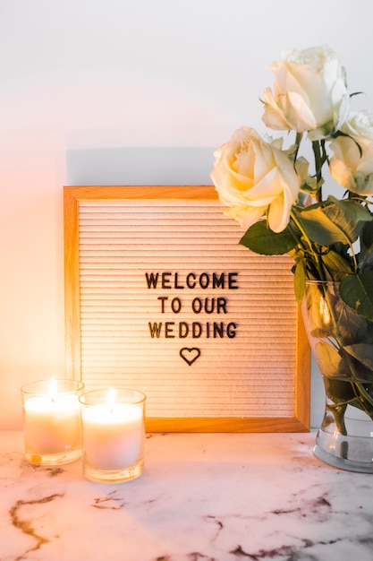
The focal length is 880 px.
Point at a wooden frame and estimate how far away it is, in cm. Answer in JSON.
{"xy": [76, 320], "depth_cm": 97.1}
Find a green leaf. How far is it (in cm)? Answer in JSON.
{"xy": [267, 240], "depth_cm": 85.3}
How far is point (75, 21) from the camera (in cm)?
96.0
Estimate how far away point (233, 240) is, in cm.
97.2
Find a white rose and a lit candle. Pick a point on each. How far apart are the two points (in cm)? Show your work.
White rose: pixel (255, 179), depth ≈ 76.9 cm
Lit candle: pixel (113, 434), depth ≈ 85.3 cm
Gap across the image ≈ 27.0 cm
Depth gap = 85.3 - 76.9 = 8.4 cm
Total distance = √(gap across the image² + depth gap²) = √(27.0² + 8.4²) = 28.3 cm
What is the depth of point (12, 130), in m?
0.968
